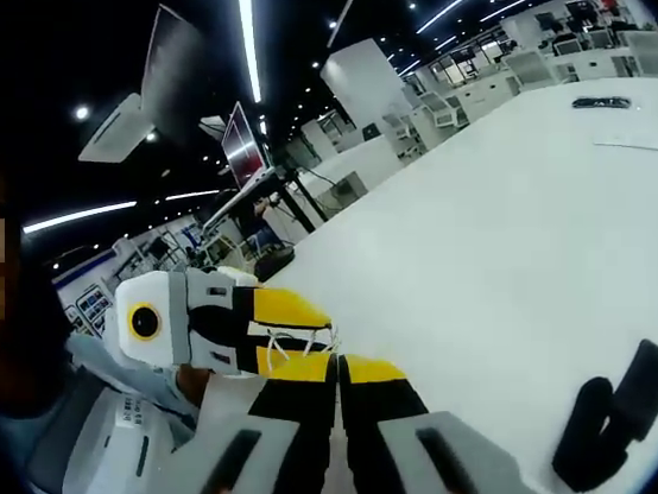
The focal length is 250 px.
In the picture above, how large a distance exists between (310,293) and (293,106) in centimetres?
585.6

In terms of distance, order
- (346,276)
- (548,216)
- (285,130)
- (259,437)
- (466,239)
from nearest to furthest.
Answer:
(259,437), (548,216), (466,239), (346,276), (285,130)

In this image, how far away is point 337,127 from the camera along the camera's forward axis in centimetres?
518.0

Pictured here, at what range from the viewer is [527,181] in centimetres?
22.2

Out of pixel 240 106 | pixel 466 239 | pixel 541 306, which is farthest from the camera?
pixel 240 106

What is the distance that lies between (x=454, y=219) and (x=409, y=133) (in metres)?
4.134

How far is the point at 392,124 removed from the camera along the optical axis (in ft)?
12.893

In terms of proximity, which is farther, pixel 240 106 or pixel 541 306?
pixel 240 106

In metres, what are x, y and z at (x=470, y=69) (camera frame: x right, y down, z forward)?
(2.969, -3.785, 3.680)

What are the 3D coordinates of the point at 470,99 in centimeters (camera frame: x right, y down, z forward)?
(150.3, -159.0, 202.4)

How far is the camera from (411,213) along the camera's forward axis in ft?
1.151

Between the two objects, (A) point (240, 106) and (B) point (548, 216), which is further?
(A) point (240, 106)

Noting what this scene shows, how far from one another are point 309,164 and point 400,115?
96.99 inches

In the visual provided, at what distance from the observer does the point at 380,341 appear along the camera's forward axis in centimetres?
18.3

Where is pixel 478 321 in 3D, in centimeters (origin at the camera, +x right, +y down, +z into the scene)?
(9.9, 5.0, 14.1)

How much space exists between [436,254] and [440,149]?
0.464 meters

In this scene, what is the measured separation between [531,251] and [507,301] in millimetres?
54

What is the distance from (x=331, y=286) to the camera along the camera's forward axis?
309 millimetres

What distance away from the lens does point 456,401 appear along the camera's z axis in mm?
105

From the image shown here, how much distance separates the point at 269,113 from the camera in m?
5.084

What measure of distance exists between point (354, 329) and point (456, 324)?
93 millimetres

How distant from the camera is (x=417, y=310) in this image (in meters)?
0.187

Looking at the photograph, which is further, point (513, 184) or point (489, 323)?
point (513, 184)
